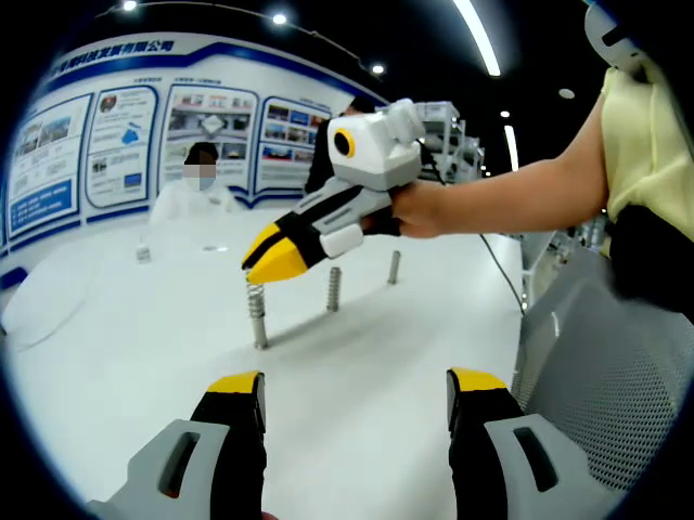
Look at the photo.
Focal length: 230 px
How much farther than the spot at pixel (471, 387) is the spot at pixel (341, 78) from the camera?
approx. 224.6 centimetres
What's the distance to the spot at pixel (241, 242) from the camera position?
approx. 54.0 centimetres
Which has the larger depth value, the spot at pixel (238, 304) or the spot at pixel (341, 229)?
the spot at pixel (238, 304)
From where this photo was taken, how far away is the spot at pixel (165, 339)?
approx. 18.0 centimetres
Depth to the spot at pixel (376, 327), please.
approx. 27.0 centimetres
